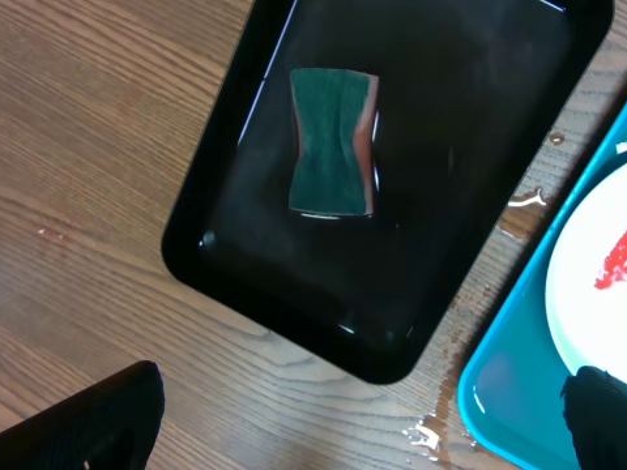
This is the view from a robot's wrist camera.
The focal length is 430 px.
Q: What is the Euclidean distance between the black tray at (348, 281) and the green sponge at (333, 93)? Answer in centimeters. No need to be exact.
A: 13 cm
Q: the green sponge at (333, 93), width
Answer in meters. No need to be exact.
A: 0.05 m
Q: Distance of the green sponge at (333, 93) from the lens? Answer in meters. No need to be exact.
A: 0.26 m
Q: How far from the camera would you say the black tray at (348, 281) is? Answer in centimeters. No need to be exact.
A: 31 cm
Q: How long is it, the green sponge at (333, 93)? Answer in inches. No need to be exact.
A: 3 in
